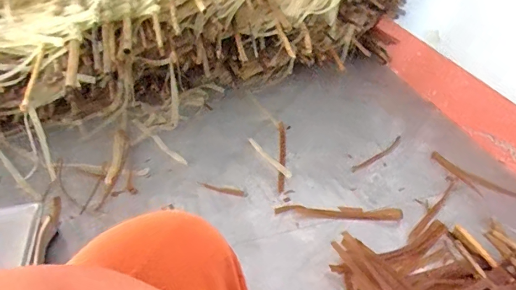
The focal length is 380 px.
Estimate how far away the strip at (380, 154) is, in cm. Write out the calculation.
Endpoints: (351, 171), (400, 138)
True size ≈ 18.3 cm
Size in pixels = sqrt((400 - 351)^2 + (171 - 138)^2) = 59 px
Depth = focal length * true size / size in pixels = 380 * 18.3 / 59 = 117.9 cm
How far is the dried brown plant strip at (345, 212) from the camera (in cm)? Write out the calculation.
Endpoints: (273, 210), (402, 214)
True size ≈ 33.1 cm
Size in pixels = sqrt((402 - 273)^2 + (214 - 210)^2) = 129 px
Depth = focal length * true size / size in pixels = 380 * 33.1 / 129 = 97.5 cm
